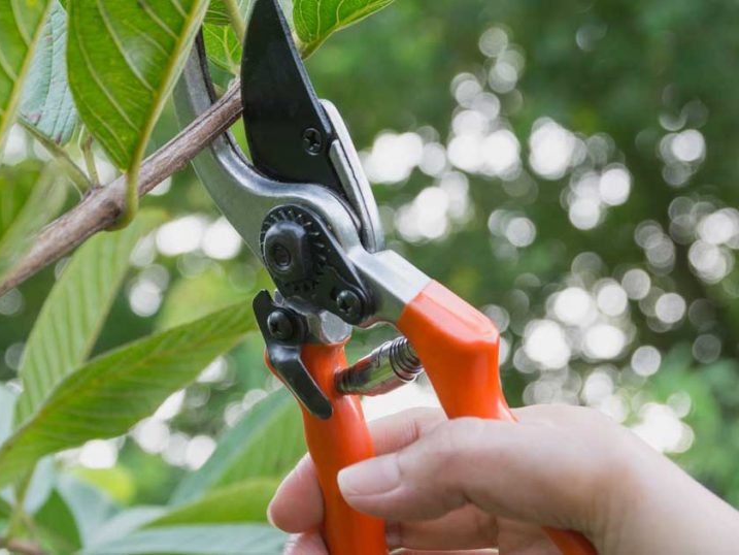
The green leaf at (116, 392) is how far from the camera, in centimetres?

About 43.6 centimetres.

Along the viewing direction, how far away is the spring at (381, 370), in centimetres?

About 40.8 centimetres.

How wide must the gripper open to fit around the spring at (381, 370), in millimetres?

About 11 millimetres.

